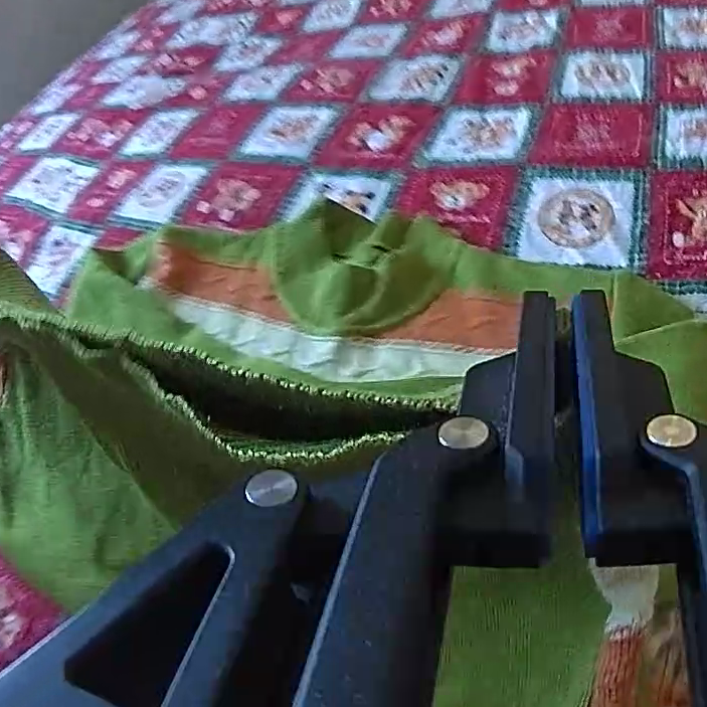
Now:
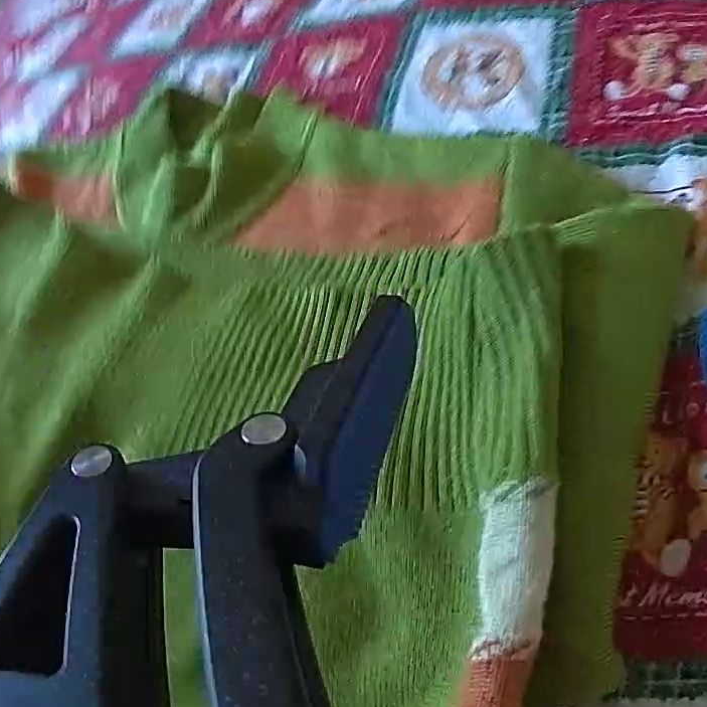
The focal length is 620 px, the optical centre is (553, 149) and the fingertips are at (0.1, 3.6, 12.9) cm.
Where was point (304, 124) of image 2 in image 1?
[449, 246]
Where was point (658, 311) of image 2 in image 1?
out of view
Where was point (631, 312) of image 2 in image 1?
[698, 389]
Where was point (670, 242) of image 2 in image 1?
out of view
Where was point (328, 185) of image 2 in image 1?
[475, 295]
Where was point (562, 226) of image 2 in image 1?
[652, 333]
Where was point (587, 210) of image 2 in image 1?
[668, 323]
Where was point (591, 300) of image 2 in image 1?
[672, 381]
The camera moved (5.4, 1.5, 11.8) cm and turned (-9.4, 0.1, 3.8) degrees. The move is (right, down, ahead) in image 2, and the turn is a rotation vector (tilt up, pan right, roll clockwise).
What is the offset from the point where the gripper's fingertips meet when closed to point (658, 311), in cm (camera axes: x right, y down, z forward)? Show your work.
Match in image 1: out of view, so can't triangulate
Depth ≈ 17.5 cm
Right of the camera ≈ 3.1 cm
Down from the camera ≈ 4.7 cm
From the fingertips = (right, down, depth) − fingertips = (3.1, 4.7, 17.5) − (0.1, 3.6, 12.9) = (3.0, 1.1, 4.6) cm
Would closing now pinch that exact spot? no
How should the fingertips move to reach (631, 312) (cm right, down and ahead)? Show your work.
Match in image 1: (698, 389)
Lens distortion: too large to triangulate
Depth ≈ 17.3 cm
Right of the camera ≈ 2.2 cm
Down from the camera ≈ 4.7 cm
From the fingertips = (right, down, depth) − fingertips = (2.2, 4.7, 17.3) − (0.1, 3.6, 12.9) = (2.1, 1.1, 4.4) cm
Would closing now pinch that exact spot? no
